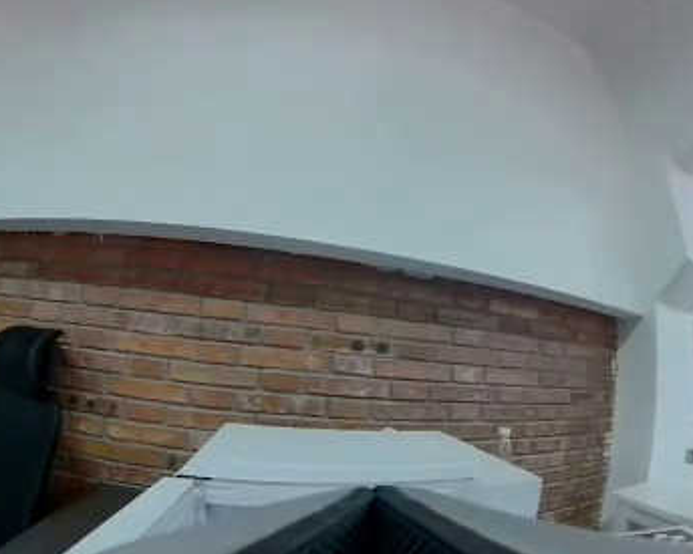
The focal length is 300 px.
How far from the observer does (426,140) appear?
888 millimetres

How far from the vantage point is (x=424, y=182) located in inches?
33.26

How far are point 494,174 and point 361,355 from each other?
2.307 feet

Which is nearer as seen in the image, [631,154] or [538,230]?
[538,230]

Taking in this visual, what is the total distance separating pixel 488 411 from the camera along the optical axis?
0.832m

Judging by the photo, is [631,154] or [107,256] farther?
[631,154]

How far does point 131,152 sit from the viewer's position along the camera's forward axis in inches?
28.95

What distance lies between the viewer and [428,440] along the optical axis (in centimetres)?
48.3

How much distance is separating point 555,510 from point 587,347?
66.1cm

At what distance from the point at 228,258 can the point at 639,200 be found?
1645 millimetres

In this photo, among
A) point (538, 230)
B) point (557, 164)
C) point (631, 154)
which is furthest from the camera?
point (631, 154)

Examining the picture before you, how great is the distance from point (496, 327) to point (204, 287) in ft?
2.948

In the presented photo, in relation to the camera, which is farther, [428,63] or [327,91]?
[428,63]

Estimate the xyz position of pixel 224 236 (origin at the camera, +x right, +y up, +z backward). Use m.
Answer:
(-0.305, 0.107, -0.759)

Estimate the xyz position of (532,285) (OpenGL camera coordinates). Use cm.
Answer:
(56.2, -0.6, -83.1)

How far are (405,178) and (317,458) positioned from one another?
0.733m

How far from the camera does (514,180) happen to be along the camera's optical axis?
36.11 inches

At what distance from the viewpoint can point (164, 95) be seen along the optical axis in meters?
0.795

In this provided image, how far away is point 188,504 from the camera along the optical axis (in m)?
0.224

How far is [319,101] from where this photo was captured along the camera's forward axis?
86.1cm

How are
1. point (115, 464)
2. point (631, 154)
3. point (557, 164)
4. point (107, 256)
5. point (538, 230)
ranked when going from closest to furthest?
1. point (115, 464)
2. point (107, 256)
3. point (538, 230)
4. point (557, 164)
5. point (631, 154)

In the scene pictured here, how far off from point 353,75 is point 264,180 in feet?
1.543

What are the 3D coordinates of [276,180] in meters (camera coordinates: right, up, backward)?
(-0.175, 0.246, -0.773)
